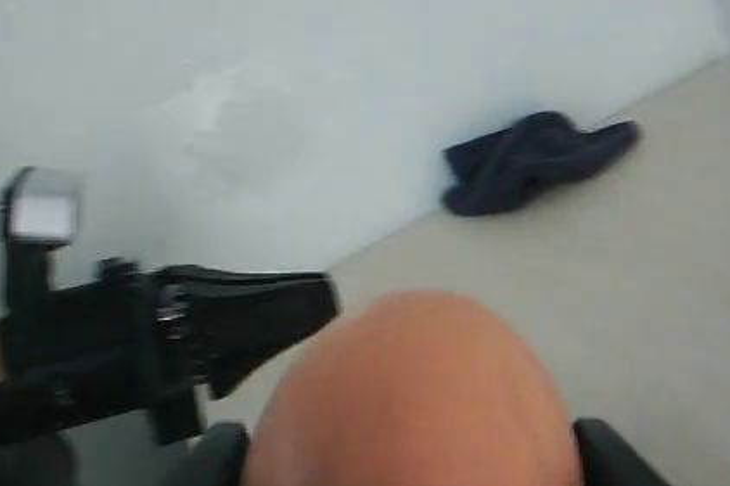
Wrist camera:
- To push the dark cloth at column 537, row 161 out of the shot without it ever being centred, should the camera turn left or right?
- Left
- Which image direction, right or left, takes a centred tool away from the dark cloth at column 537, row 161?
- Left
